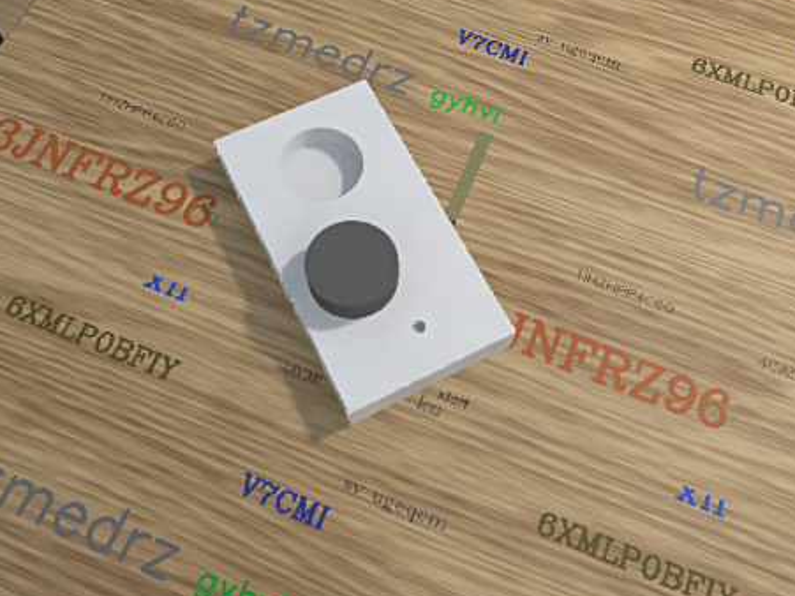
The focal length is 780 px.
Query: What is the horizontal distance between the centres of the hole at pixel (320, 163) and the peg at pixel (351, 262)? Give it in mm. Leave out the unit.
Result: 45
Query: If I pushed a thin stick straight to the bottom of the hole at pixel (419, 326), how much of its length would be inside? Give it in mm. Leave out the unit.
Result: 3
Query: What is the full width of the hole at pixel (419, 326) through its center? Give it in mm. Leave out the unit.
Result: 4
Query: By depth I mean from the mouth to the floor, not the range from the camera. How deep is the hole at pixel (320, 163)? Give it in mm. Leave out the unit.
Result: 10
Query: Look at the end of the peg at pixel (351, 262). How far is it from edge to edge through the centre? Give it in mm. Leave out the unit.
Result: 30
